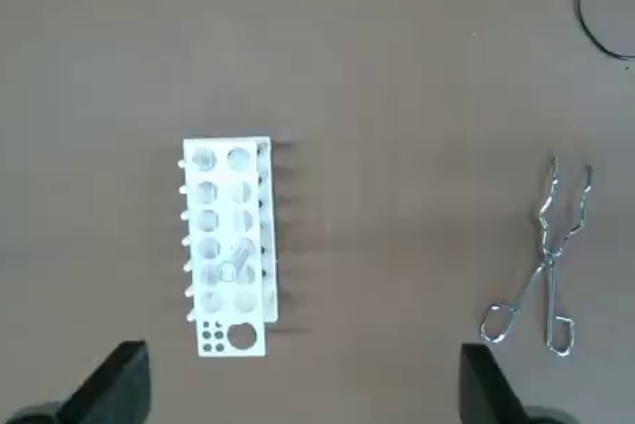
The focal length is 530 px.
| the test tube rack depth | 530 millimeters. |
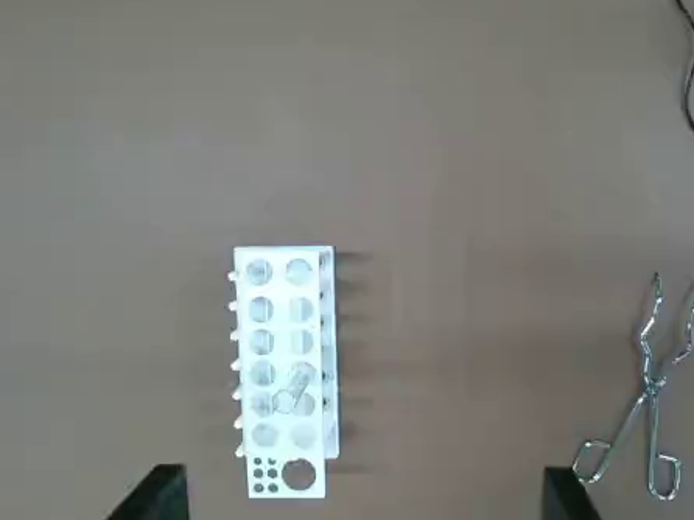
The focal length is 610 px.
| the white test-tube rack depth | 528 millimeters. |
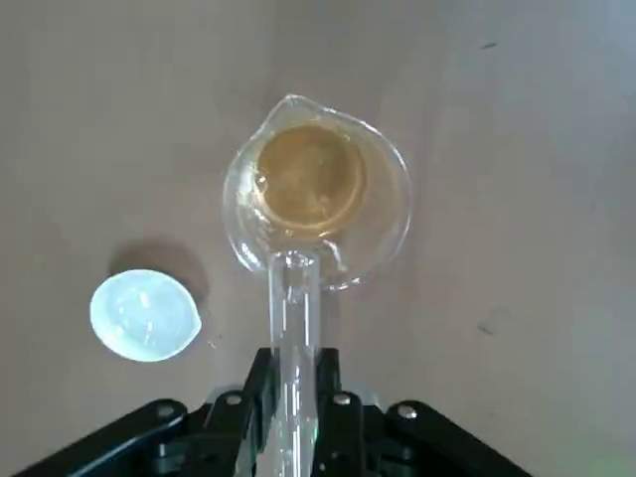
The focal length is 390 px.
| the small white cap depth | 251 millimeters. |
